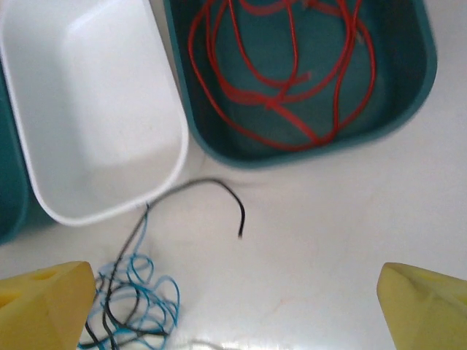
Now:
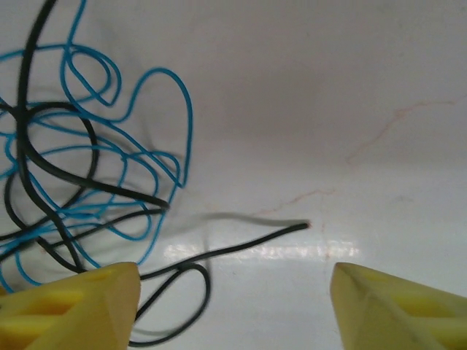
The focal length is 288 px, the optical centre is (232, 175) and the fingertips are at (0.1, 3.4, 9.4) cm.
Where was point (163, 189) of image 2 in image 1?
[168, 321]
